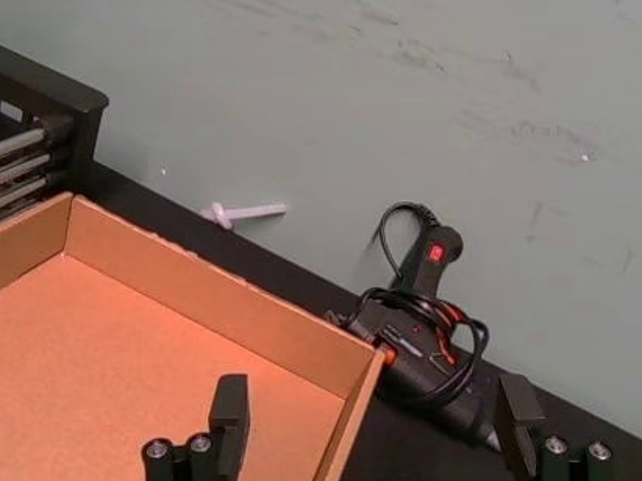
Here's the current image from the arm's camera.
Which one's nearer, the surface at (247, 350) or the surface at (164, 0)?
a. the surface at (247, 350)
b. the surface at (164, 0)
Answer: a
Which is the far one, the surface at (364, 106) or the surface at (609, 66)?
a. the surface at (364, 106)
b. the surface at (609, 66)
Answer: a
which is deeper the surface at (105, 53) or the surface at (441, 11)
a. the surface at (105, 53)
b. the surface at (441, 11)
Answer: a
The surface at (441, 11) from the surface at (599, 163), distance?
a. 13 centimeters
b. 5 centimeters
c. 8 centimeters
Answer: a
